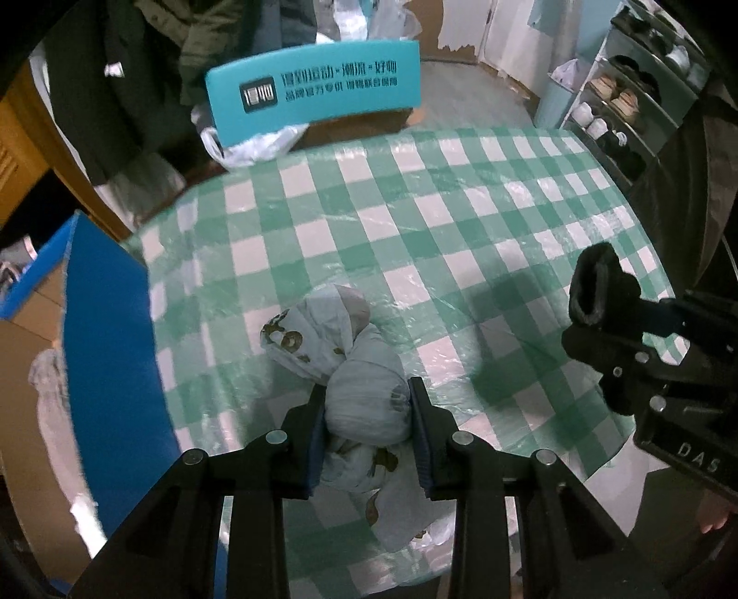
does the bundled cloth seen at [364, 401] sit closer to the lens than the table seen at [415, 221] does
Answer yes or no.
yes
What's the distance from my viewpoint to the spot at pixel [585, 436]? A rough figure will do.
The camera is 0.18 m from the spot at pixel [585, 436].
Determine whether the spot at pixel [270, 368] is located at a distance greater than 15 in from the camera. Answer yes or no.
no
